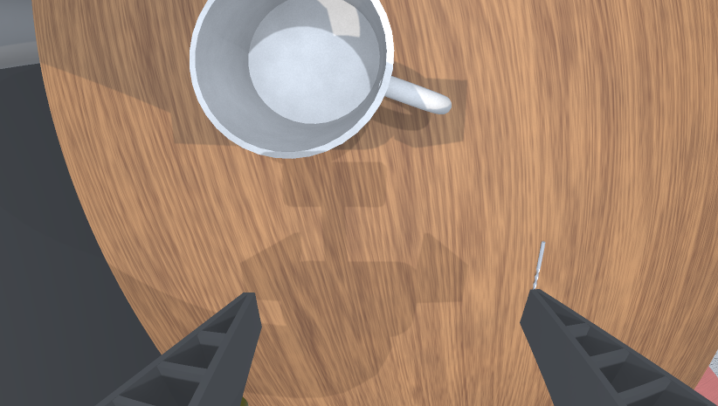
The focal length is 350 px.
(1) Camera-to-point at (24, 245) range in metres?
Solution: 0.338m
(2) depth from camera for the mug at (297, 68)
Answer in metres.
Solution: 0.205m
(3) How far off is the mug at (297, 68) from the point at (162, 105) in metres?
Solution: 0.105m
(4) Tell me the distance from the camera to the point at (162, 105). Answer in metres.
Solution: 0.217m
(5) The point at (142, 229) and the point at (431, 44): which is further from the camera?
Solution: the point at (142, 229)
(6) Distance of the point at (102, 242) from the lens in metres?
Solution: 0.264m
